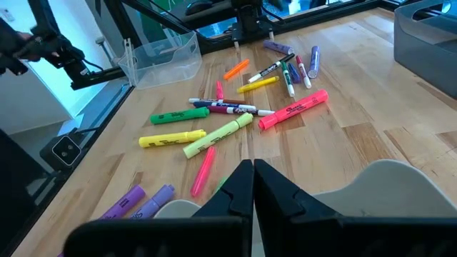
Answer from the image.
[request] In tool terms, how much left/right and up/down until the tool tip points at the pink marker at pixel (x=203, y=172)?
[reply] 2.0 inches left / 4.2 inches down
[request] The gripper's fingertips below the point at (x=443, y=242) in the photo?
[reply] no
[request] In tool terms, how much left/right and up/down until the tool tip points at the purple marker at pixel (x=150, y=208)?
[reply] 4.4 inches left / 5.2 inches down
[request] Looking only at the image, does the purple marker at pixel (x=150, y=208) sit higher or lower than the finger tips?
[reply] lower
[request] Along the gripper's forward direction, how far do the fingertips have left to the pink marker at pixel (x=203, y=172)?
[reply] 6.8 inches
